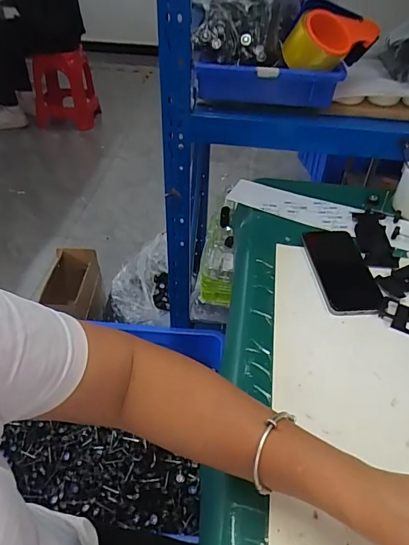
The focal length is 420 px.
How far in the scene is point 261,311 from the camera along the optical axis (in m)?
0.514

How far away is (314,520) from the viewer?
0.342 metres

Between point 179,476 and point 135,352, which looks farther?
point 179,476

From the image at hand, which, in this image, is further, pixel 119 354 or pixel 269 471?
pixel 119 354

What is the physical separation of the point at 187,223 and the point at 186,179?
98 millimetres

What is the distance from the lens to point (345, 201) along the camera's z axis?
699 millimetres

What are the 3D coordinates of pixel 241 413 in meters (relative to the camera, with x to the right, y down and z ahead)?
(0.029, 0.111, 0.325)

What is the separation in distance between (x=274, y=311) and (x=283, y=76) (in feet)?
1.267

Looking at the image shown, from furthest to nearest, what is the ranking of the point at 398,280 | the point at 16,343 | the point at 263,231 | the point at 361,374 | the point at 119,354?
the point at 263,231 → the point at 398,280 → the point at 361,374 → the point at 119,354 → the point at 16,343

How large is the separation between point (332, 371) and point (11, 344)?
33.6cm

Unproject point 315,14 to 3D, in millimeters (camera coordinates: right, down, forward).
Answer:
(167, -388, 627)

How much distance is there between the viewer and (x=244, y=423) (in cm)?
32.0

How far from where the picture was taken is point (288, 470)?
0.302 metres

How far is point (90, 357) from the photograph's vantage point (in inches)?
13.14

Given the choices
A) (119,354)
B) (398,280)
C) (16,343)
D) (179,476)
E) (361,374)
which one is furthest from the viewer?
(179,476)

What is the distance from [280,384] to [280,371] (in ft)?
0.047

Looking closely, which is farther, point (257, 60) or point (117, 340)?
point (257, 60)

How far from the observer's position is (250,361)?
0.462m

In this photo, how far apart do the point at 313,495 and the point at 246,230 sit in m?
0.445

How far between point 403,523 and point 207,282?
735mm

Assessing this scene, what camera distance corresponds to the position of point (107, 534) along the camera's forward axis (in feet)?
1.604

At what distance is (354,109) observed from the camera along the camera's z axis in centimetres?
71.7

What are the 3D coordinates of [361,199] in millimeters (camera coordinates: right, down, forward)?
(264, -123, 700)
